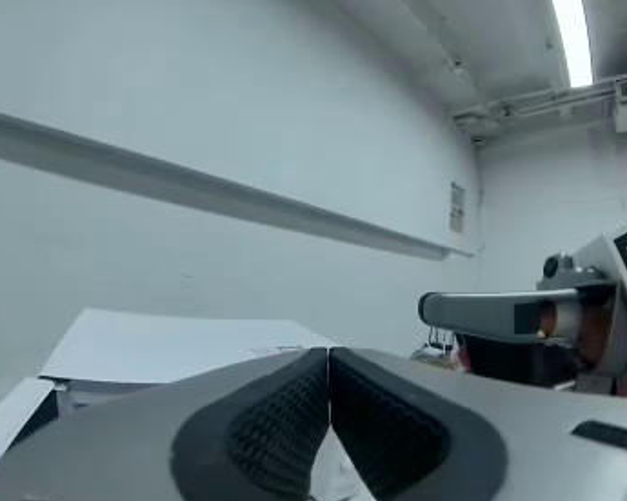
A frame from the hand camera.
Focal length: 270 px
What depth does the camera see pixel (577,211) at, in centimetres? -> 240.5 centimetres
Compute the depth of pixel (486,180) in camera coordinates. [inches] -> 129.0 inches
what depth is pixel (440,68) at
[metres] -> 2.133 metres
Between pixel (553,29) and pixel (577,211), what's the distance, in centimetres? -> 206.5 centimetres
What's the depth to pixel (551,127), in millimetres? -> 2601 millimetres
